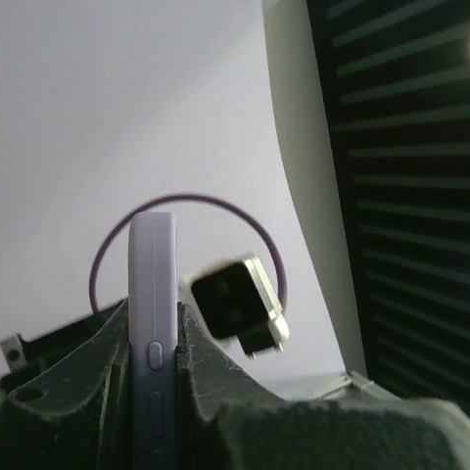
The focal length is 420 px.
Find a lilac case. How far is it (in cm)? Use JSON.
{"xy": [152, 232], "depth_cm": 11.0}
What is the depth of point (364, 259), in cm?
261.4
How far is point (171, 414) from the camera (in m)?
0.098
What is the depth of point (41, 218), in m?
0.772
